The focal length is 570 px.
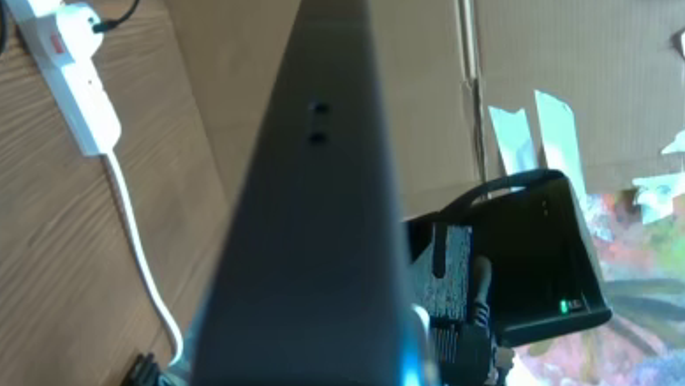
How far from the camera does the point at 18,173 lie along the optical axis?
0.50 m

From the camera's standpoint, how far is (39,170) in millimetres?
534

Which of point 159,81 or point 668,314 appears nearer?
point 159,81

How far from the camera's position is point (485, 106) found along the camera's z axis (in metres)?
0.91

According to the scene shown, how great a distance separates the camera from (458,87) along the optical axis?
89.7 centimetres

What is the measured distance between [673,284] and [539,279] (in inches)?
37.01

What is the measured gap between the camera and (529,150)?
0.93m

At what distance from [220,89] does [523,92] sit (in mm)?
472

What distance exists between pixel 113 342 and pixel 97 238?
0.12 metres

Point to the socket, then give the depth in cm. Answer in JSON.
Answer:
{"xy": [67, 62], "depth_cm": 53.7}

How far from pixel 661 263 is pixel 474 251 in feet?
2.99

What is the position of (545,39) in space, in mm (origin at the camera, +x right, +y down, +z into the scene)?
(290, -220, 859)

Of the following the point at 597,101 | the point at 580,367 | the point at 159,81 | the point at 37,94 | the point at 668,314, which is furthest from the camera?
the point at 580,367

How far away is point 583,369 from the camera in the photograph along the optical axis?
3.659 ft

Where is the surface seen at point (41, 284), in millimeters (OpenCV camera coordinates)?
(-279, 85, 508)

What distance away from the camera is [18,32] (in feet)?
1.75

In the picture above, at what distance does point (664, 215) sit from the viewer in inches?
37.91

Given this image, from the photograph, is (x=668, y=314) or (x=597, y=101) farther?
(x=668, y=314)
